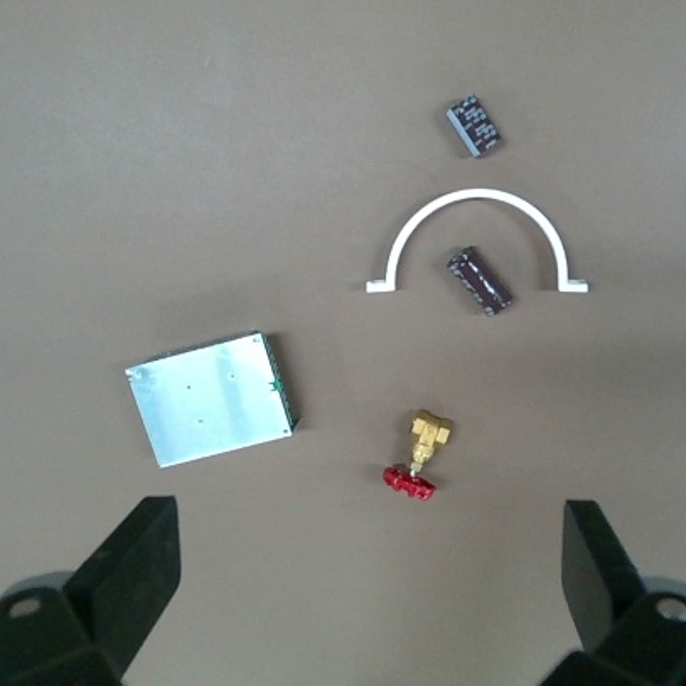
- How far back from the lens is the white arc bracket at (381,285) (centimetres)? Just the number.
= 58.5
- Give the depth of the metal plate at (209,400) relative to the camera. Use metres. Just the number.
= 0.590
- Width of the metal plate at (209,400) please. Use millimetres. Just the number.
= 133
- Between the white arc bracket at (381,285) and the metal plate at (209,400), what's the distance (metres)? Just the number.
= 0.187
